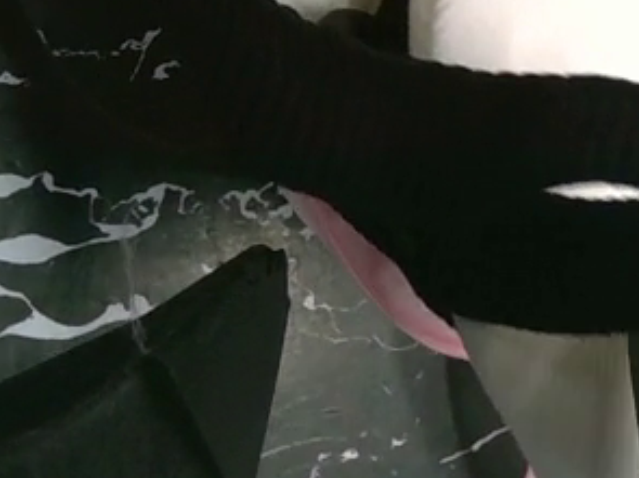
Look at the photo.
Let me know the depth of the spot at (x=193, y=370).
(A) 106 mm (B) 58 mm
Answer: (A) 106 mm
How far is the spot at (x=79, y=442) from me, looking through this camera?
(A) 20 mm (B) 40 mm (C) 81 mm (D) 10 mm
Answer: (C) 81 mm
Looking at this photo, is the spot at (x=235, y=355) or the spot at (x=14, y=476) farther from where the picture was taken?
(A) the spot at (x=14, y=476) (B) the spot at (x=235, y=355)
Answer: (B) the spot at (x=235, y=355)
